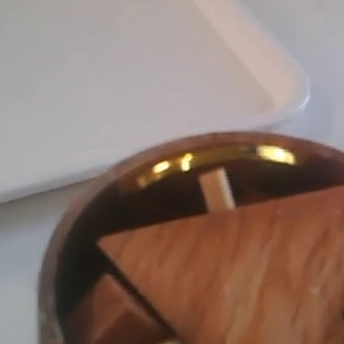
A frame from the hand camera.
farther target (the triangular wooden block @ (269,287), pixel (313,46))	pixel (313,46)
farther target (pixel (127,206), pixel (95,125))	pixel (95,125)
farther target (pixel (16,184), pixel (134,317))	pixel (16,184)
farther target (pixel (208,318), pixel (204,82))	pixel (204,82)
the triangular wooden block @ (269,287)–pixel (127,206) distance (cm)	3.3
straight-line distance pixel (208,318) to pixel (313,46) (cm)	23.5
